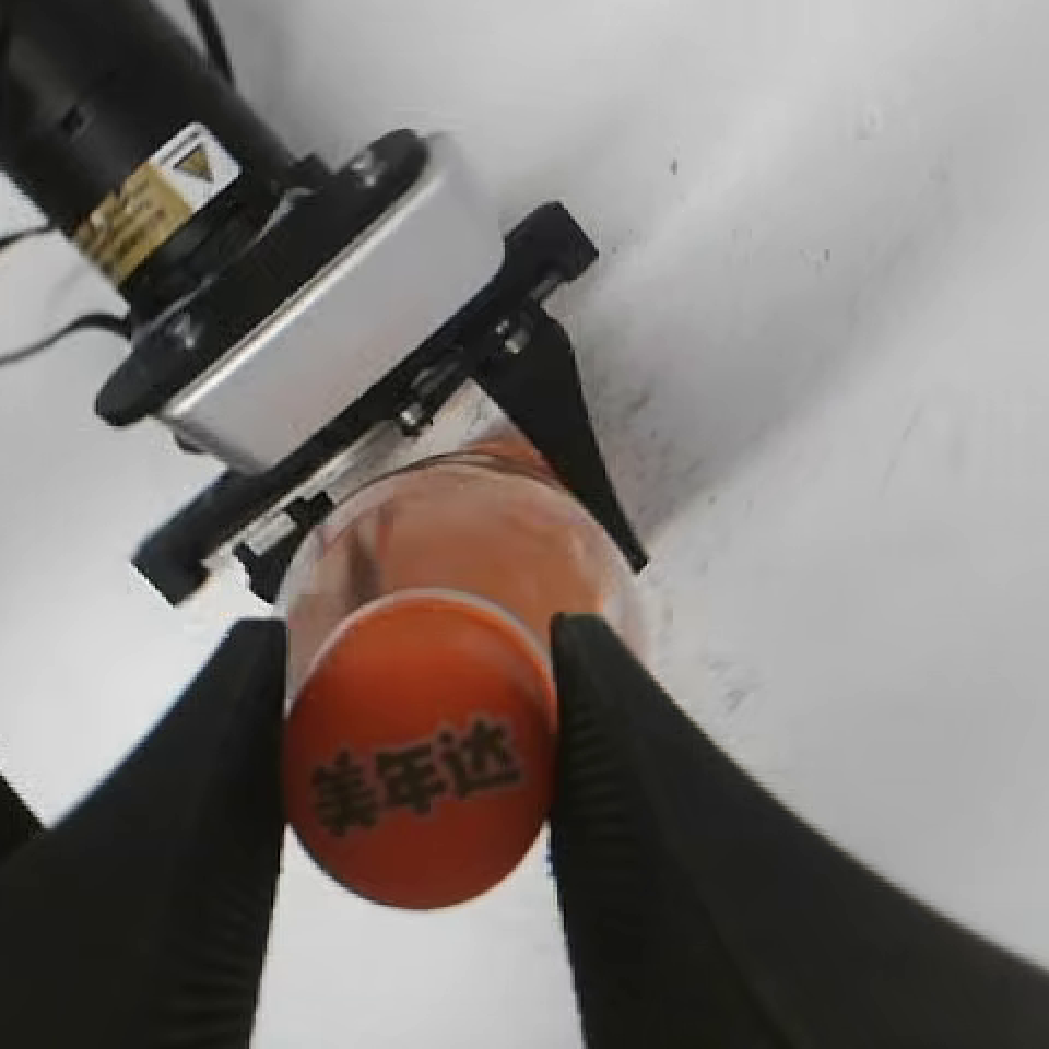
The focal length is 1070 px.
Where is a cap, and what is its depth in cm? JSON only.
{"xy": [416, 779], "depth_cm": 9.9}
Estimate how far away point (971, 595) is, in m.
0.321
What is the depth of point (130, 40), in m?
0.226
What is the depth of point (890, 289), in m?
0.318
